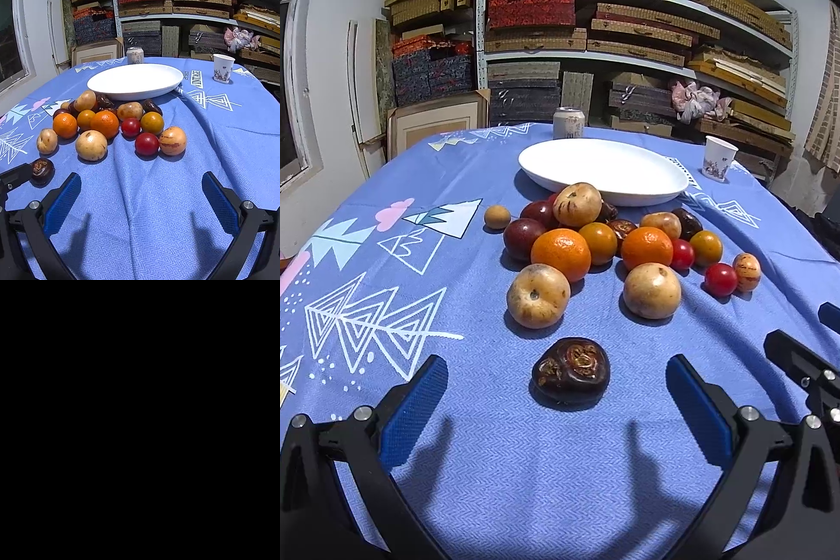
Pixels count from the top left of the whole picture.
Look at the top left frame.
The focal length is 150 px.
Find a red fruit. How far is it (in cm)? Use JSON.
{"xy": [146, 144], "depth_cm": 19.4}
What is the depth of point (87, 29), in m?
1.38
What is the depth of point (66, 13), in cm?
118.5
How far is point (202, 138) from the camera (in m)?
0.22
